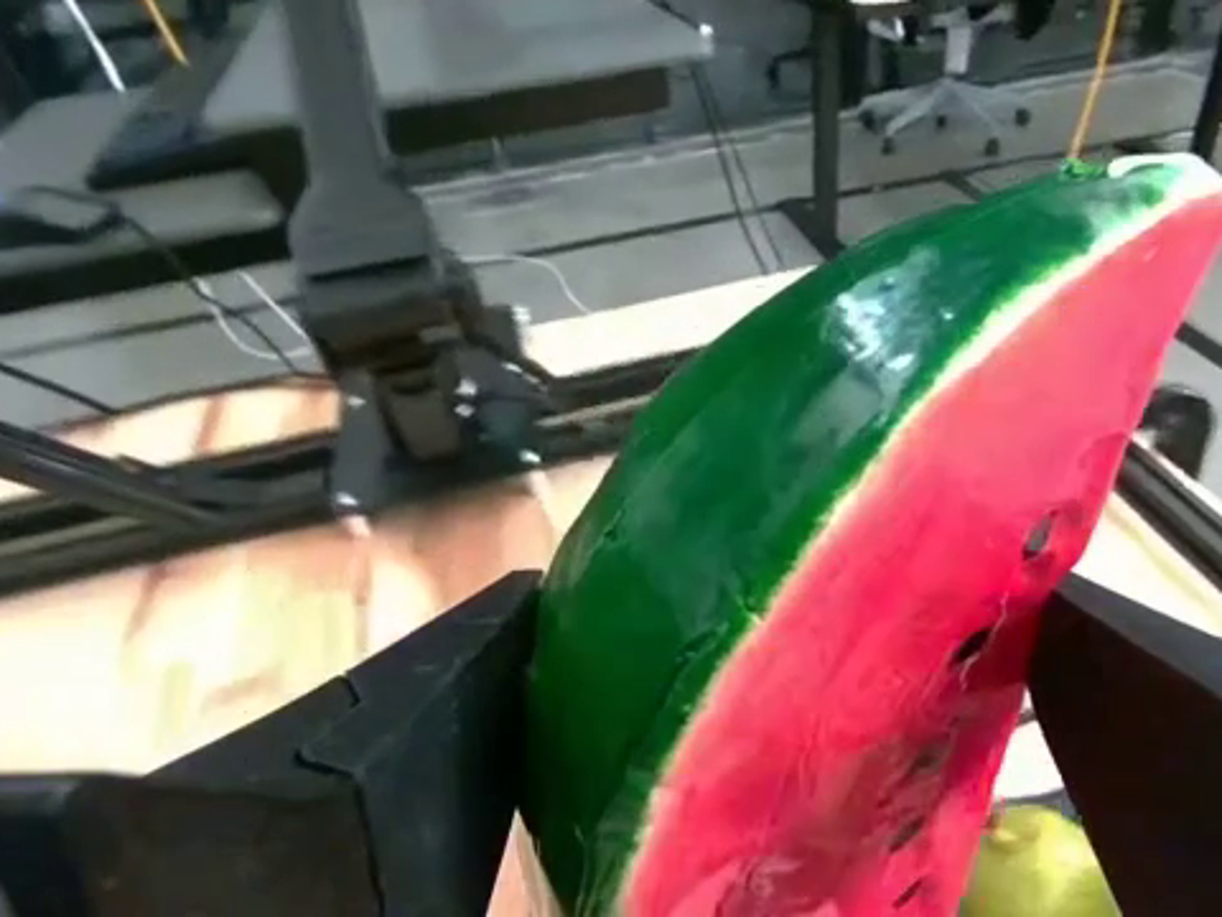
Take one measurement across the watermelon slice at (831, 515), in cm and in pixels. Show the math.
Actual size ≈ 4.9 cm
Edge pixels: (631, 435), (1043, 600)
Size in the image = √((1043 − 631)² + (600 − 435)²) = 444 px
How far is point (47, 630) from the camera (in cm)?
43.5
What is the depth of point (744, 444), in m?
0.073
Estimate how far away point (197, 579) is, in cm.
45.7
